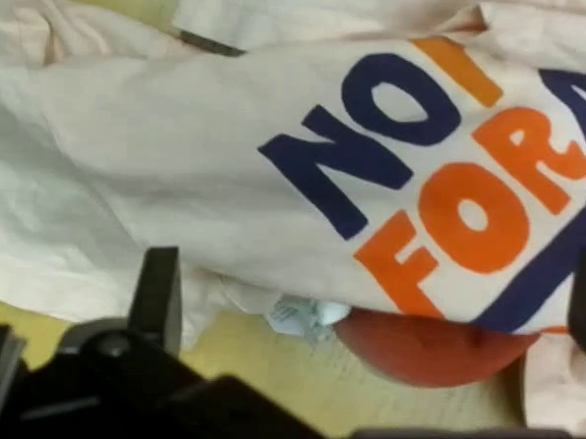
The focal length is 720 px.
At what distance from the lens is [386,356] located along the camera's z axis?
25.6cm

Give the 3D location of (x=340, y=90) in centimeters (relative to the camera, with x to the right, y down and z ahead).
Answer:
(1.5, -4.2, 23.5)

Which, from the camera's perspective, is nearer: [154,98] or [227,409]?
[227,409]

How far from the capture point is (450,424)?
0.314 meters

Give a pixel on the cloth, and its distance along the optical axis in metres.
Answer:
[312,88], 0.238 metres

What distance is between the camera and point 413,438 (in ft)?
0.310

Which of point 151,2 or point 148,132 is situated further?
point 151,2

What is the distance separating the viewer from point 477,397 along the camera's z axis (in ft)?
1.026

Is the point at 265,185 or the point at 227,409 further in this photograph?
the point at 265,185

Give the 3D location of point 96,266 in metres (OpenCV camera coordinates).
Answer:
(-0.085, 0.020, 0.310)

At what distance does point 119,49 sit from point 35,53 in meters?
0.034

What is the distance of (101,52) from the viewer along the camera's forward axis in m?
0.297

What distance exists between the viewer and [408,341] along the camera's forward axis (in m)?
0.257

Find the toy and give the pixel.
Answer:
(436,354)

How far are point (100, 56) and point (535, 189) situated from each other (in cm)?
16.7

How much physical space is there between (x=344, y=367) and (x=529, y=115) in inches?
5.54

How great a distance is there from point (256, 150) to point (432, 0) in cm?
7.7

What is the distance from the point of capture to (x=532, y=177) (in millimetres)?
217

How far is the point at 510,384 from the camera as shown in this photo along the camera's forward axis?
0.311 m
